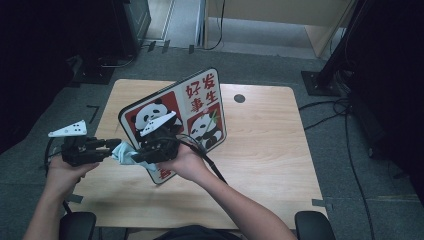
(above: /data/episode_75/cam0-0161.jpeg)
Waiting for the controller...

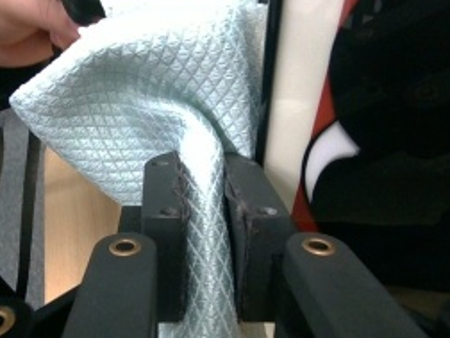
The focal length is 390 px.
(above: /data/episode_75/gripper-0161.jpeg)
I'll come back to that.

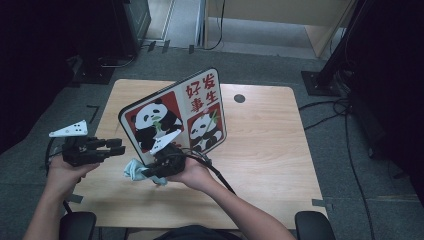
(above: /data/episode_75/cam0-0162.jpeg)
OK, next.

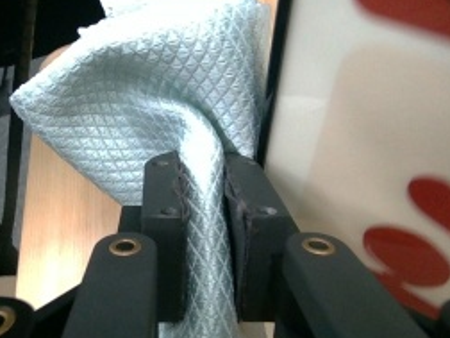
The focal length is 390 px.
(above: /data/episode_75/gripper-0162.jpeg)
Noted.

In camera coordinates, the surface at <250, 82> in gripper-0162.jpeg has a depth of 0.09m.
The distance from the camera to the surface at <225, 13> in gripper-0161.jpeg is 0.09m.
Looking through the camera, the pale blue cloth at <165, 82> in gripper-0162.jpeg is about 0.09m away.
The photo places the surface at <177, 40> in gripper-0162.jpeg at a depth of 0.09m.
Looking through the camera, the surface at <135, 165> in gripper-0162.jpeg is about 0.11m away.
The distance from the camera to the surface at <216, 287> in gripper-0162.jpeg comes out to 0.08m.
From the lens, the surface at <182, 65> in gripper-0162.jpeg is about 0.09m away.
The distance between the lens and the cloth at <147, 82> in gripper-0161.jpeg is 0.09m.
